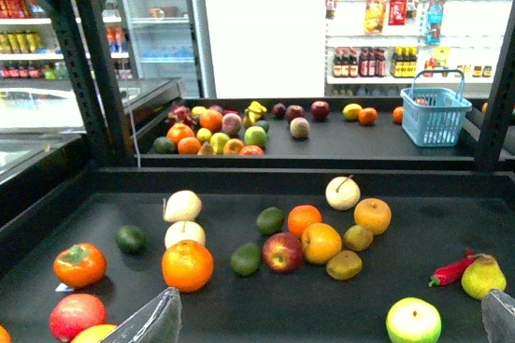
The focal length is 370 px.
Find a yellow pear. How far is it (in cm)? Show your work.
Pixel: (484, 276)
Edge pixels: (462, 287), (499, 268)
Apparent size = √((499 − 462)² + (287 − 268)²) = 42 px
True size ≈ 7.3 cm
Depth = focal length × true size / apparent size = 370 × 7.3 / 42 = 64.3 cm
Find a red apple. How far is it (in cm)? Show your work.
Pixel: (280, 250)
Edge pixels: (264, 262), (300, 244)
Apparent size = √((300 − 264)² + (262 − 244)²) = 40 px
True size ≈ 8.0 cm
Depth = focal length × true size / apparent size = 370 × 8.0 / 40 = 74.0 cm
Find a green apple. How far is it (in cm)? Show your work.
Pixel: (414, 324)
Edge pixels: (388, 313), (439, 338)
Apparent size = √((439 − 388)² + (338 − 313)²) = 57 px
True size ≈ 8.3 cm
Depth = focal length × true size / apparent size = 370 × 8.3 / 57 = 53.9 cm
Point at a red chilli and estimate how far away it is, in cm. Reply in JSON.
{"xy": [451, 268], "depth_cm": 72.3}
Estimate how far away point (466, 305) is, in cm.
67.3
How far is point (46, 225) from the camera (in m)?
0.862
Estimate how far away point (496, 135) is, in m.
0.990
